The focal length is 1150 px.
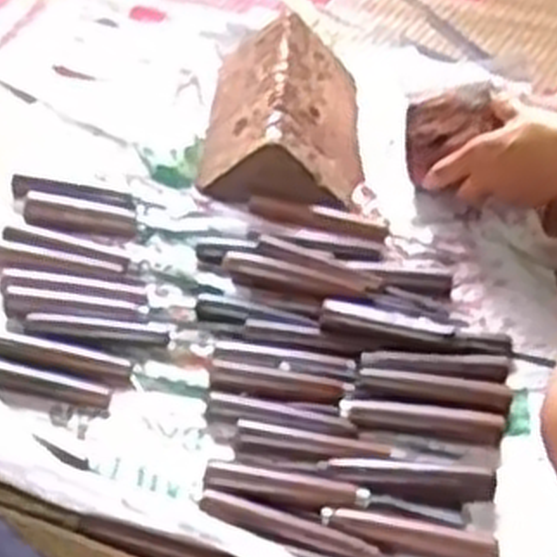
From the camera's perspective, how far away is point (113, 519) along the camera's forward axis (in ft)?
2.305

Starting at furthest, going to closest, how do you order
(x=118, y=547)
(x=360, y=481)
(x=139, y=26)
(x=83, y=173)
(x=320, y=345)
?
1. (x=139, y=26)
2. (x=83, y=173)
3. (x=320, y=345)
4. (x=360, y=481)
5. (x=118, y=547)

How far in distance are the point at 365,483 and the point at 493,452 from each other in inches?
3.85

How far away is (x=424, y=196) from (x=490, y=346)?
7.14 inches

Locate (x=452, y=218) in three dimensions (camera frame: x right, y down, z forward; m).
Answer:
(0.146, -0.049, 0.980)

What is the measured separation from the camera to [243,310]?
0.866m

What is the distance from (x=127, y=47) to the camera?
1.097 meters

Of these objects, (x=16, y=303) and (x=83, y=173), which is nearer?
(x=16, y=303)

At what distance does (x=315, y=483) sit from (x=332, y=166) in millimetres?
323

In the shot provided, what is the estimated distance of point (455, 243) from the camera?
0.953 metres

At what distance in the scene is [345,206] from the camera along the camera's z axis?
961mm

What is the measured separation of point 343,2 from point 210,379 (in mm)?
547

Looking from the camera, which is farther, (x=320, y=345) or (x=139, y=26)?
(x=139, y=26)

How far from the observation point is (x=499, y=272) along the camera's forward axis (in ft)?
3.048

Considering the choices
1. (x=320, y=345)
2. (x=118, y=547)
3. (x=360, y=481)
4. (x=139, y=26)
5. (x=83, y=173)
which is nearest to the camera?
(x=118, y=547)

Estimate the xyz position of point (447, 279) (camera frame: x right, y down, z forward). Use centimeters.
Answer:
(13.0, 0.1, 89.7)

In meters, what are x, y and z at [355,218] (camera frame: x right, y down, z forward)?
(0.063, -0.048, 0.953)

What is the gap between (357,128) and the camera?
1.059 metres

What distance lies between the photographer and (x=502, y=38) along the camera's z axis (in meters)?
1.200

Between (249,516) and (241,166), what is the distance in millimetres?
332

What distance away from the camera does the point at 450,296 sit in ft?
2.967

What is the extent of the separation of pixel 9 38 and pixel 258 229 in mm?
351

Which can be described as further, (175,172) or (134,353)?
(175,172)
